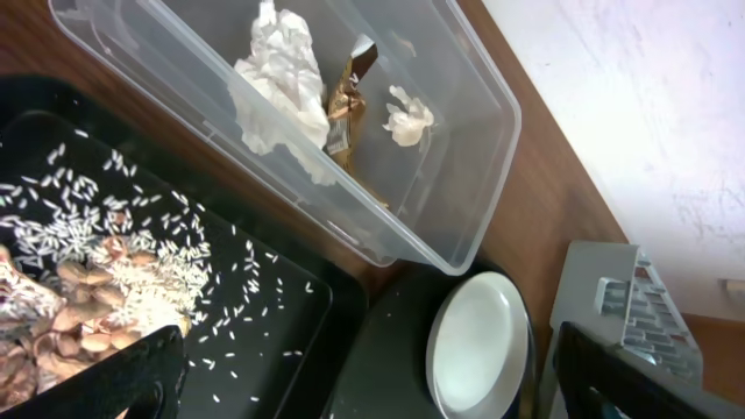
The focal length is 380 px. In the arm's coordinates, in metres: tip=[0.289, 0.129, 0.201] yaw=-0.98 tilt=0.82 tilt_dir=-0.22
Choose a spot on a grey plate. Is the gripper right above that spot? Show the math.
Grey plate: at (477, 349)
Where the gripper would land: (183, 274)
Error right in the image ≈ 0.342 m
Error up in the image ≈ -0.111 m
Image right, in the arm's axes = (cos(yaw), sin(yaw)) = (cos(-0.98), sin(-0.98)) = (0.557, -0.830)
Image up, in the arm's axes = (-sin(yaw), cos(yaw)) = (0.830, 0.557)
Move = error right × image right + error up × image up = 0.342 × (0.557, -0.830) + (-0.111) × (0.830, 0.557) = (0.098, -0.346) m
New position = tip + move = (0.289, 0.129) + (0.098, -0.346) = (0.387, -0.217) m
Distance to move = √(0.098² + (-0.346)²) = 0.360 m
Lined up (within 0.02 m)? 0.360 ≥ 0.02, so no
